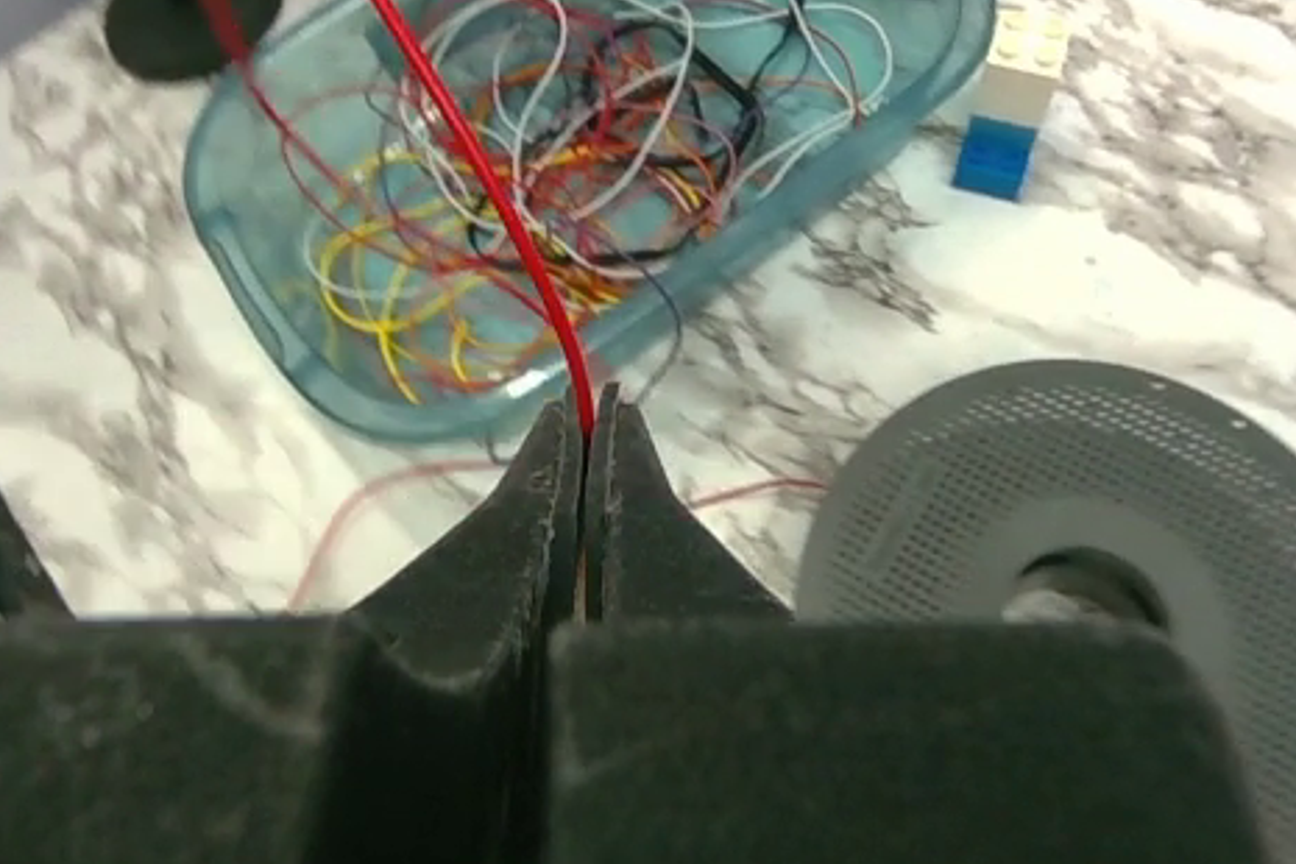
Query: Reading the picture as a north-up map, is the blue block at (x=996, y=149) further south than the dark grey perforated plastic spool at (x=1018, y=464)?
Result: no
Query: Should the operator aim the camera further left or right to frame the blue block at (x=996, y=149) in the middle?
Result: right
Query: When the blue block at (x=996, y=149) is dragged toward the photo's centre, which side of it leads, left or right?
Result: left
